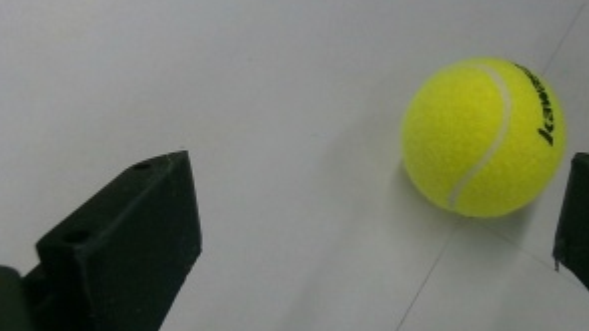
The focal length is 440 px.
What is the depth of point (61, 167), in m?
0.195
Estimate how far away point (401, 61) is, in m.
0.250
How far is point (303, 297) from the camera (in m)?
0.183
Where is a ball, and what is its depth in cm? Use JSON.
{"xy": [481, 139], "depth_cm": 15.8}
